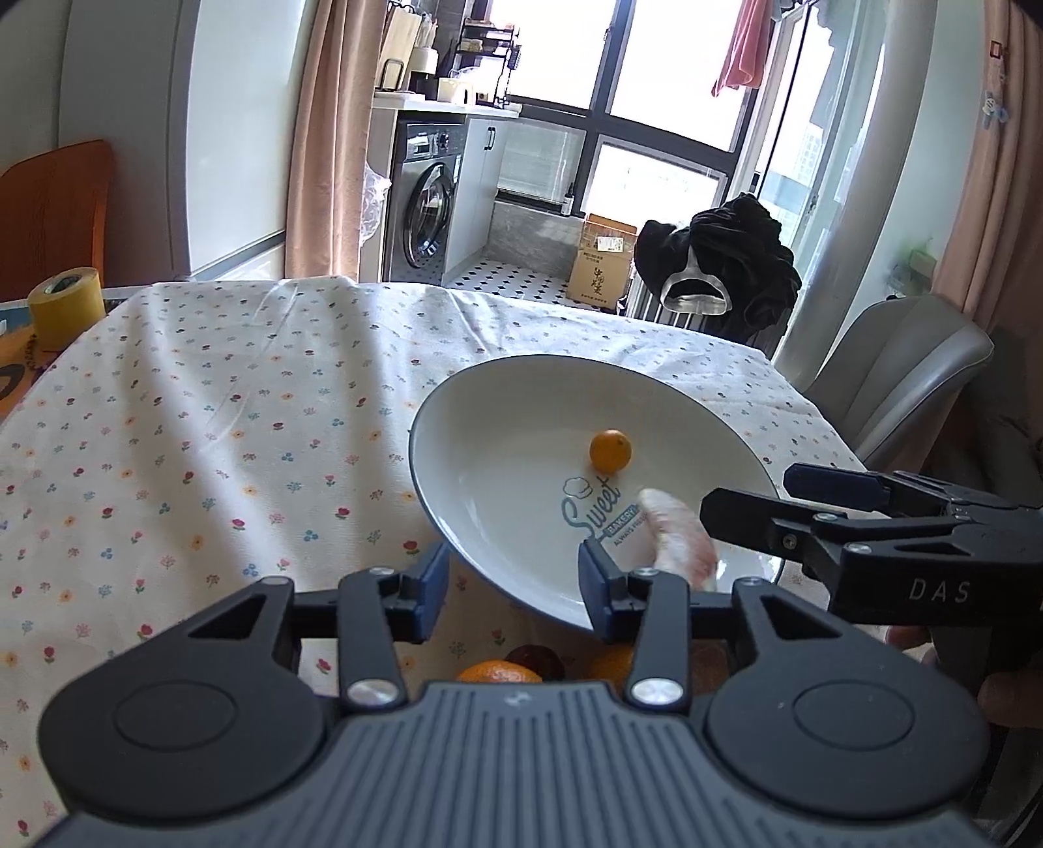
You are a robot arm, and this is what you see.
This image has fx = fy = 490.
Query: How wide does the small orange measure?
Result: 2.6 centimeters
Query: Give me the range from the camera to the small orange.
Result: 28.2 centimeters
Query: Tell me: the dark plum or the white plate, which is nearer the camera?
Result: the dark plum
